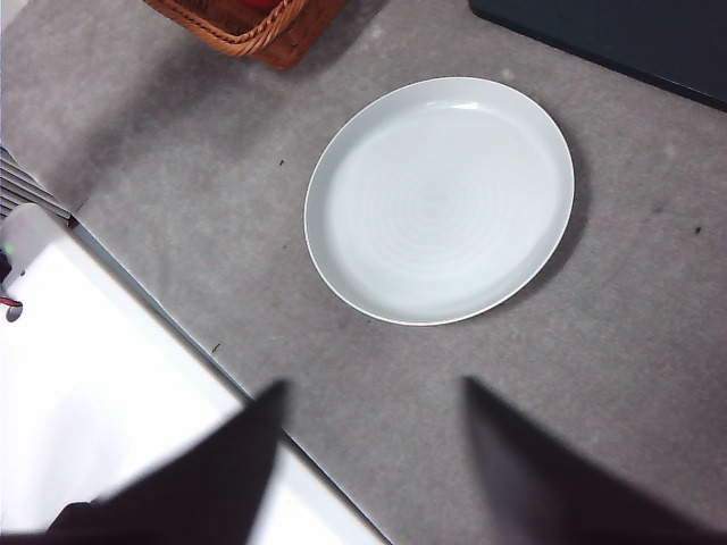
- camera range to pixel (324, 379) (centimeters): 34.8
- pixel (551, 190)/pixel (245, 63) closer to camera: pixel (551, 190)
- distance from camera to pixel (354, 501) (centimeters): 31.5
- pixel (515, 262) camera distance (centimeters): 32.7
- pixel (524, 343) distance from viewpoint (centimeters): 31.2
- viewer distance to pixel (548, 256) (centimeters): 31.0
